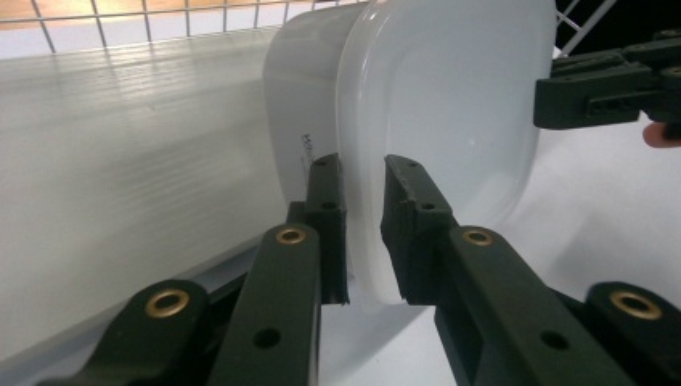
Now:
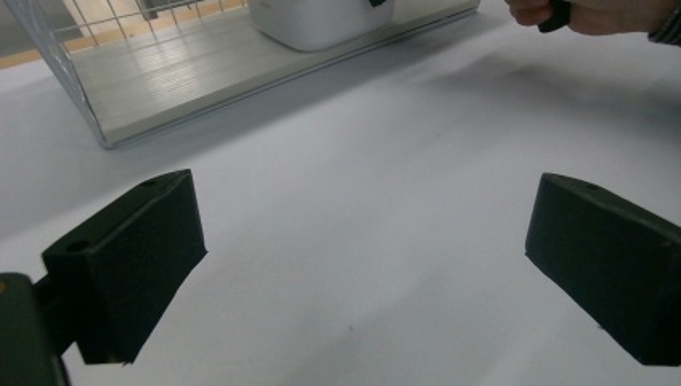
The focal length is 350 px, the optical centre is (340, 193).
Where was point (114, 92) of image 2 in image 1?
out of view
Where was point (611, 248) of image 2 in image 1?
on the gripper
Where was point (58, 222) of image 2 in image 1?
out of view
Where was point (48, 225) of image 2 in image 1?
out of view
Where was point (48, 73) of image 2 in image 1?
out of view
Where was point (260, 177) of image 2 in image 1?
out of view
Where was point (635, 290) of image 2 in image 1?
on the gripper
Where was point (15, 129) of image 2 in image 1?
out of view
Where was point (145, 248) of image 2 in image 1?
on the gripper
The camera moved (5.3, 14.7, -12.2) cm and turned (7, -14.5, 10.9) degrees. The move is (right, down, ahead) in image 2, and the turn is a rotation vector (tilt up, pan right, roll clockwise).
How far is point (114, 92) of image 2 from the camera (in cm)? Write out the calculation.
Match in image 1: out of view, so can't triangulate
Estimated depth ~ 26.8 cm
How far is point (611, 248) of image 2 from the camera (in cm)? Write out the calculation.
Match in image 1: it moves with the camera, so can't triangulate
Estimated depth ~ 7.1 cm
